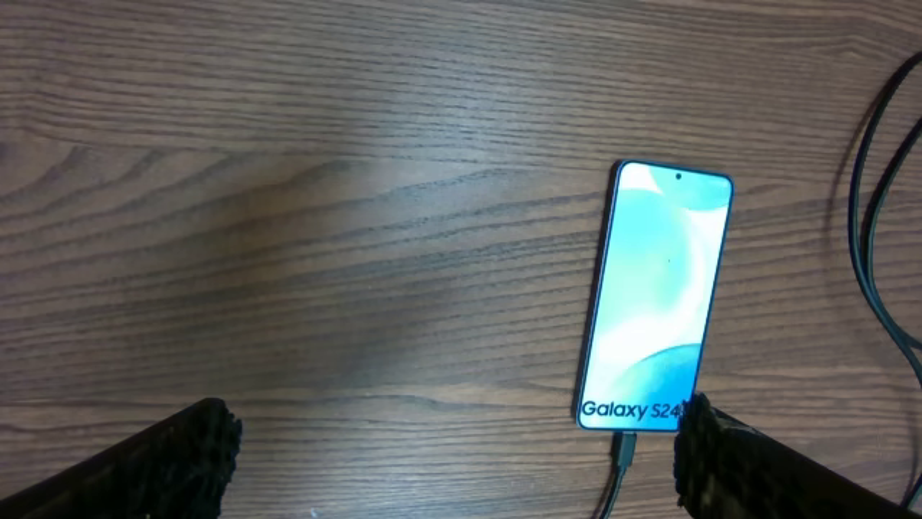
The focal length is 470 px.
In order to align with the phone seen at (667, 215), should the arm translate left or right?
right

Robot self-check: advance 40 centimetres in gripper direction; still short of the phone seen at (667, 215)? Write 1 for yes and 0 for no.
0

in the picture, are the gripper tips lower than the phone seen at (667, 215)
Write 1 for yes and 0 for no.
1

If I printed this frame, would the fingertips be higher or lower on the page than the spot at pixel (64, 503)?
higher

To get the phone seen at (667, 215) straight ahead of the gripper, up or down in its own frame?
down

